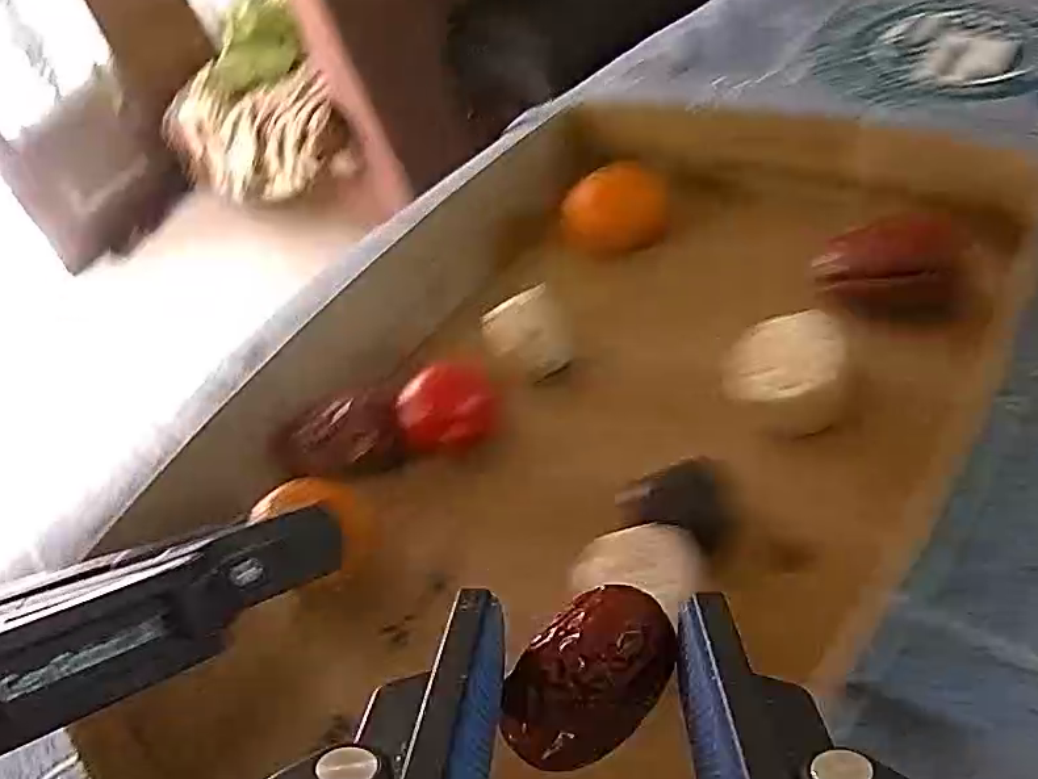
1. The dark date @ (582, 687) is the goal; which way does the small orange @ (611, 212) move relative to the camera: farther or closer?
A: closer
B: farther
A
2. In image coordinates, must the small orange @ (611, 212) move up or down to reach the dark date?
A: down
B: up
A
3. Looking at the gripper camera image, is the small orange @ (611, 212) wider than 17 millimeters?
A: Yes
B: No
A
